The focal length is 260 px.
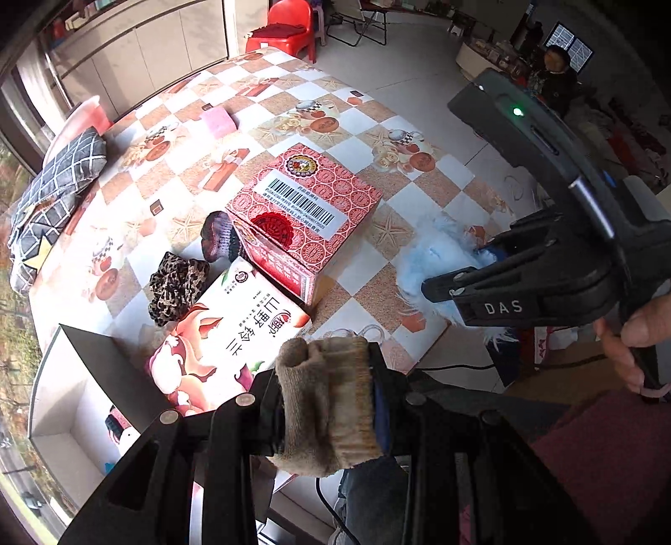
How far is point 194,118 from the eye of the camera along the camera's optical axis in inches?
14.07

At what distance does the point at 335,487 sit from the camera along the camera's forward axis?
65.3 cm

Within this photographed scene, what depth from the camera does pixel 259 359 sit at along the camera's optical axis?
0.207 m

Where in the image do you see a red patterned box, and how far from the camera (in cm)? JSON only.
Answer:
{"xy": [305, 214], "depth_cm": 15.3}

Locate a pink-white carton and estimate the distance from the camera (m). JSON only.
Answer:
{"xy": [226, 339], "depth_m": 0.206}

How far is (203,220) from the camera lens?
0.306 m

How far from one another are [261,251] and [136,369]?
0.236 m

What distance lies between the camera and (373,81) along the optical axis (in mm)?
1298

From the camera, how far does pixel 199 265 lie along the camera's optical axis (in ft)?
0.748

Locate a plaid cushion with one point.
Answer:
(55, 188)

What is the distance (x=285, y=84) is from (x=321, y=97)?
0.292 ft

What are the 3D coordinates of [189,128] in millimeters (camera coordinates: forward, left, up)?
(350, 252, 286)

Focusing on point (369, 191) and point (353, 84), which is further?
point (353, 84)

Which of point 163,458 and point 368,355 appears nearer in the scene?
point 163,458

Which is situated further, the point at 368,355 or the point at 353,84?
the point at 353,84

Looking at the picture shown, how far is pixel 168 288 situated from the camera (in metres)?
0.235

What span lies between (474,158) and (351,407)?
1.575m

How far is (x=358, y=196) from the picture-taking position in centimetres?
16.2

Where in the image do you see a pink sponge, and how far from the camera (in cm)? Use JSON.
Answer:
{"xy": [218, 122], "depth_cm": 33.4}

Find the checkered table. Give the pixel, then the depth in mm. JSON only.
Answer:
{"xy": [402, 196], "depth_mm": 345}

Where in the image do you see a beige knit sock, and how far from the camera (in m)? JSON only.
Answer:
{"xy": [324, 398], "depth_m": 0.083}

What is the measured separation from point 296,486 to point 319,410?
0.842m

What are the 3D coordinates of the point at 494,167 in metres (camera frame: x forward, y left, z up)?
(1.186, -0.988, 0.710)
